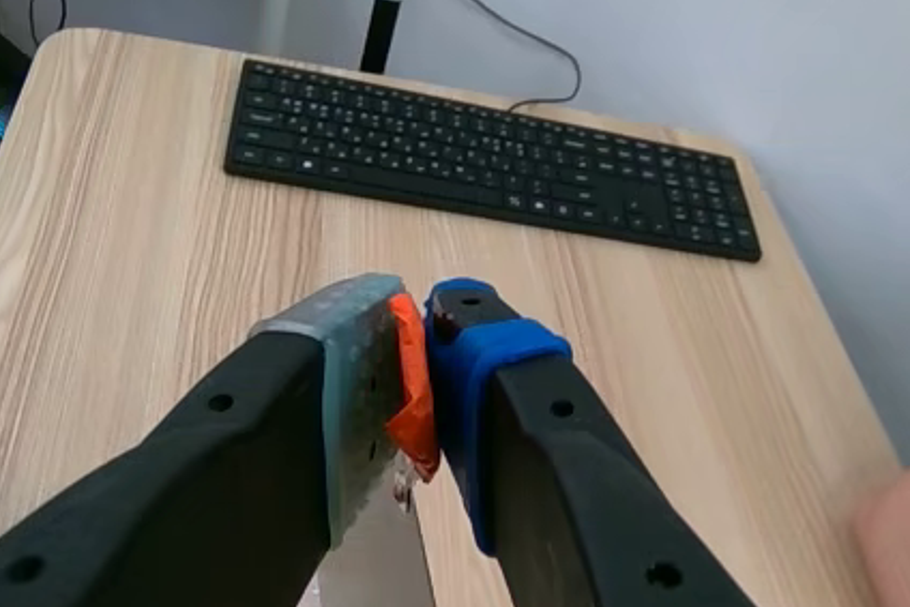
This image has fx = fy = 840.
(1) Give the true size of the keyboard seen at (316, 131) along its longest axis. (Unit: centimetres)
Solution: 40.9 centimeters
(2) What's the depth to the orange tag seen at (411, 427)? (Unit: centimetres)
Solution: 11.7 centimeters
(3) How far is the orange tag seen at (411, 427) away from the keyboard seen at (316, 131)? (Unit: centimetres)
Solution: 51.5 centimeters
